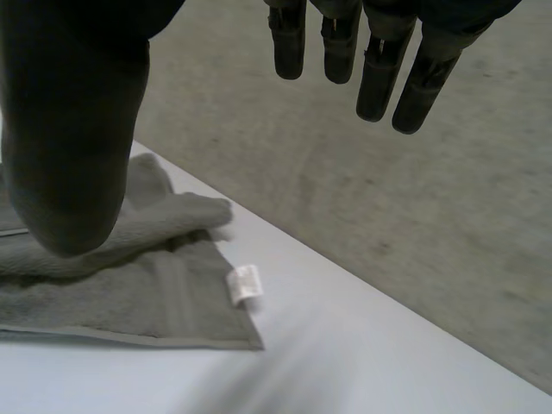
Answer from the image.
[INFO] proximity winner pixel (294, 254) vs pixel (312, 341): Pixel (312, 341).
[INFO] nearest pick (pixel (259, 178), pixel (385, 280)): Pixel (385, 280).
[INFO] depth reading for pixel (325, 239): 26.1 inches.
[INFO] pixel (412, 315) observed depth: 22.7 inches.
[INFO] pixel (312, 341) → pixel (294, 254) length: 8.7 inches.
[INFO] range to pixel (329, 293): 21.1 inches.
